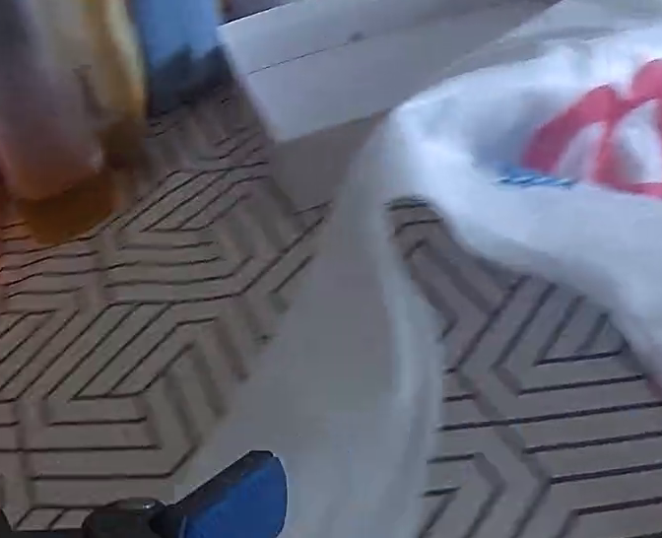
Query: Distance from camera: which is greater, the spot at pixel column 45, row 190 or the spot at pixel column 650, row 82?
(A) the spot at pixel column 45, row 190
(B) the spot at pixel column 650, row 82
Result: A
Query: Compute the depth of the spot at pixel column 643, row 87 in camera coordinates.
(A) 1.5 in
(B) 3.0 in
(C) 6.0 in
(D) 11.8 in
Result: D
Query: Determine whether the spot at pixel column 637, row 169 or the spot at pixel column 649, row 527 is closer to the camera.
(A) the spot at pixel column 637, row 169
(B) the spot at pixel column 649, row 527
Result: B
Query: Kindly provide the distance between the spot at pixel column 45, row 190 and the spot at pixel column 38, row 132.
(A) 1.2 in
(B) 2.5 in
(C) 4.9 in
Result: A
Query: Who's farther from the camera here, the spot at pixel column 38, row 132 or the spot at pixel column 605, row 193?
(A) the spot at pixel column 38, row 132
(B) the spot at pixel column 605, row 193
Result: A
